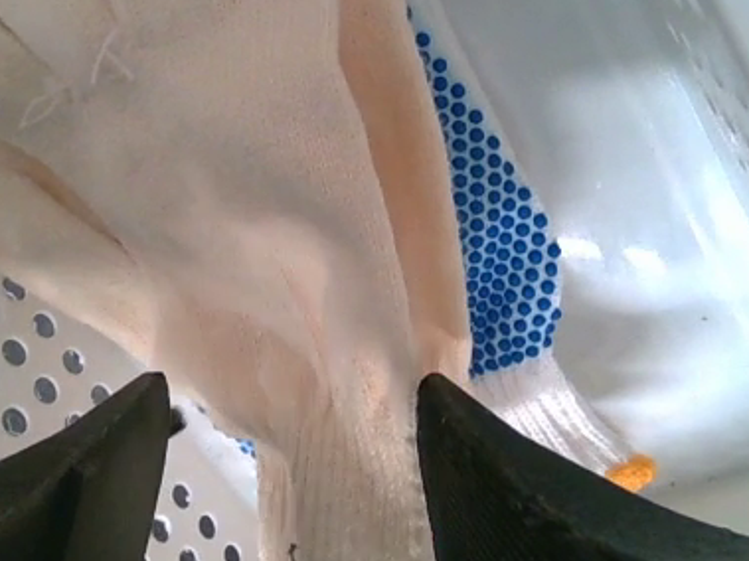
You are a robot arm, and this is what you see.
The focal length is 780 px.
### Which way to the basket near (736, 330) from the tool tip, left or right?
Right.

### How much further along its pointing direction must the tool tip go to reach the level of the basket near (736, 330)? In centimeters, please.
4.4 cm.

